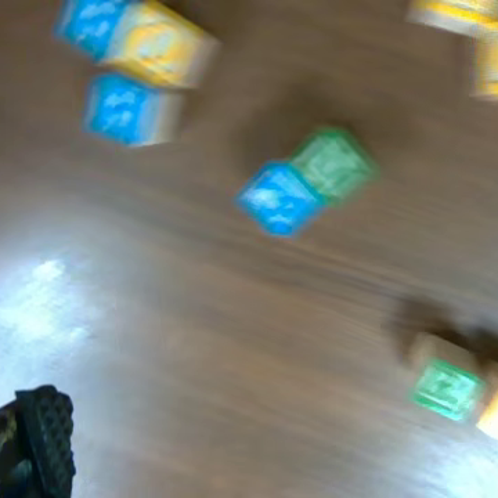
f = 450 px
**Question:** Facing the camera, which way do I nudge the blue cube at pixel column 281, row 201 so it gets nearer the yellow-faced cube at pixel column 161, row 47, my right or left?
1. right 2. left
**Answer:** 1.

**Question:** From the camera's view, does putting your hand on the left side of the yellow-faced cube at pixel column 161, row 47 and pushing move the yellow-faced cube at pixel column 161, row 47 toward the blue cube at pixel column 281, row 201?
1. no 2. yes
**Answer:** 2.

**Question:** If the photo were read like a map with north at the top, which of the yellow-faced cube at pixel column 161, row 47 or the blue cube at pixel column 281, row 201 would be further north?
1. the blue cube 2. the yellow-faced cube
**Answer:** 2.

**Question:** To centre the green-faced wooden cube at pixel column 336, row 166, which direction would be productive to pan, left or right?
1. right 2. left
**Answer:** 1.

